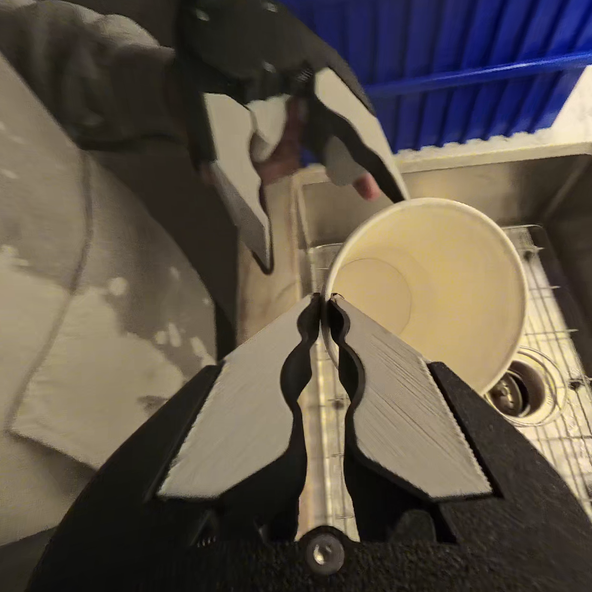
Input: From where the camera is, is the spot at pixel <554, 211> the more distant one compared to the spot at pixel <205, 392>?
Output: Yes.
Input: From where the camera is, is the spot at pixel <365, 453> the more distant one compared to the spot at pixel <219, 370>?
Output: No.
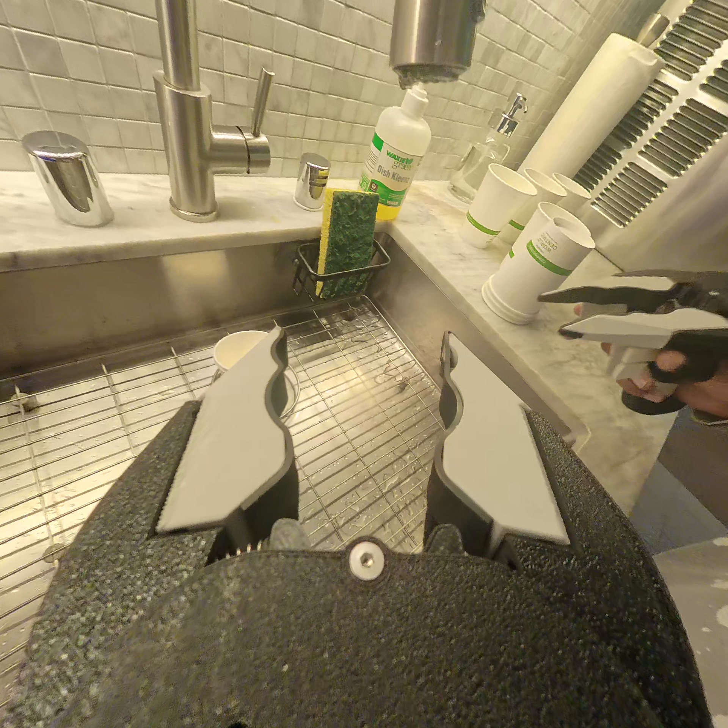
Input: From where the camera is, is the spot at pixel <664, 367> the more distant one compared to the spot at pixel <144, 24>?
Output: No.
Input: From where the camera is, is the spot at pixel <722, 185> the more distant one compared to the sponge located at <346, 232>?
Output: Yes.
